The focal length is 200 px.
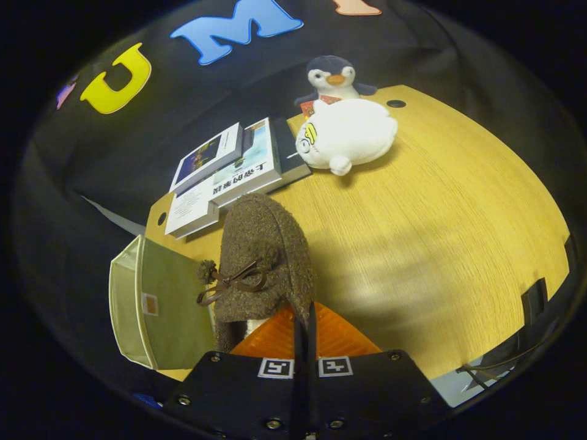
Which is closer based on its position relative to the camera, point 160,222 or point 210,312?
point 210,312

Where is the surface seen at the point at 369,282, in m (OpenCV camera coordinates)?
(0.109, 0.103, 0.261)

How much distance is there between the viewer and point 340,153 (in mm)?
314

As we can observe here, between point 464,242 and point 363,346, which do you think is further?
point 464,242

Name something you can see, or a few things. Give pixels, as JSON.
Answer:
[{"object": "brown woolly bow-tied shoe", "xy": [263, 263]}]

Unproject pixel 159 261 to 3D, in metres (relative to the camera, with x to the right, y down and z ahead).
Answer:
(-0.242, 0.082, 0.295)

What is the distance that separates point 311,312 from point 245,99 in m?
0.721

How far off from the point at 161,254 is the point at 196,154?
0.354 m

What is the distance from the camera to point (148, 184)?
738 millimetres

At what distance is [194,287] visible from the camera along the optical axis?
347 millimetres

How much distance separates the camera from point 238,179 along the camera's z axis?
38.8 centimetres

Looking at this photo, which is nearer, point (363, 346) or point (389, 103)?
point (363, 346)

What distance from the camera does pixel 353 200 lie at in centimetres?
33.7

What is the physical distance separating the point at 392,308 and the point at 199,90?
0.828 metres

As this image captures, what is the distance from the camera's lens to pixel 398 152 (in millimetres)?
340

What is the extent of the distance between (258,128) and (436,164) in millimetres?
437

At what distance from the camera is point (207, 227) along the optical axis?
1.543 ft

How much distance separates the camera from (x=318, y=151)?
33.8cm
